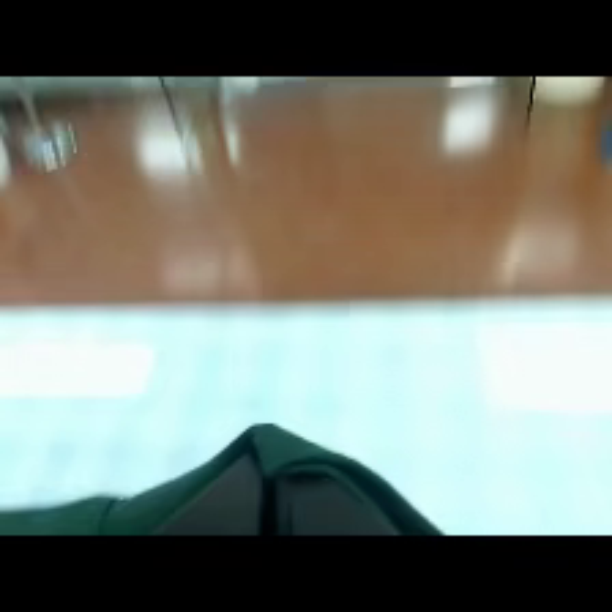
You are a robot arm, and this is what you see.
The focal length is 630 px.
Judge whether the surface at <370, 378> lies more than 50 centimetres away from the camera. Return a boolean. True
